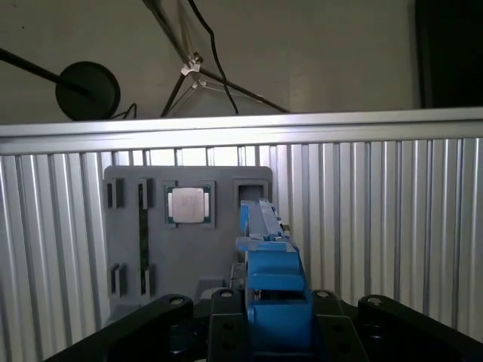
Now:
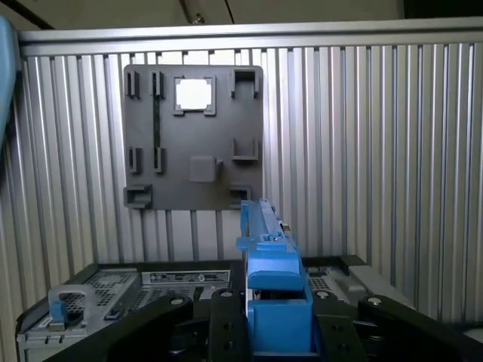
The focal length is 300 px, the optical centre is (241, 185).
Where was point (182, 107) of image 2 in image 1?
[174, 220]
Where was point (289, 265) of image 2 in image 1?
moved
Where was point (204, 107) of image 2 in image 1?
[202, 220]
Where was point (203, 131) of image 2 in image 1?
[200, 246]
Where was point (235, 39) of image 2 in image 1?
[238, 133]
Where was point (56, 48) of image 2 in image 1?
[22, 145]
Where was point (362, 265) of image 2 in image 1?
out of view
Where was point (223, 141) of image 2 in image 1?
[224, 258]
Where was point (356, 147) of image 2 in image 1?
[381, 258]
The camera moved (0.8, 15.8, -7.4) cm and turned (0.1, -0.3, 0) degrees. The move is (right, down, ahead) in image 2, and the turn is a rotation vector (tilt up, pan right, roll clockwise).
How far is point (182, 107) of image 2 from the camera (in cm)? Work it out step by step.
In image 1: (174, 220)
Lens distortion: small
Corrected for the turn = (174, 220) rotated by (-0.1, 0.3, 0) degrees = (176, 220)
Parallax in y = 220 - 107 = 113 px
Pixels from centre = 220 - 185 = 35 px
Depth = (focal length * move down - pixels from centre * move ahead) / parallax = (300 * 15.8 - 35 * (-7.4)) / 113 = (4740 - (-259)) / 113 = 4999 / 113 = 44.2 cm
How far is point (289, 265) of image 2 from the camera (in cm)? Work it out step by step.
In image 1: it moved, so can't triangulate
Depth: about 11.6 cm
